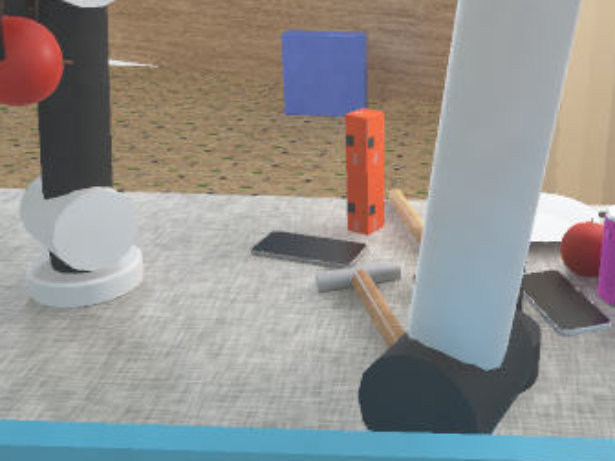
Q1. Tell me the depth offset from the spot at [81, 174] to the box located at [365, 171]. Answer in centimeters. Round it.
A1. 15 centimeters

Q2. Is the spot at [412, 408] or the phone located at [562, 304] the nearer one?
A2. the spot at [412, 408]

Q3. Need depth of the spot at [317, 286] from the camera. Answer in centimeters. Round it.
A3. 101 centimeters

Q4. The spot at [354, 238] — depth? Answer in centimeters. Round it.
A4. 115 centimeters

Q5. i need the depth for the spot at [495, 21]
Answer in centimeters. Round it.
A5. 42 centimeters

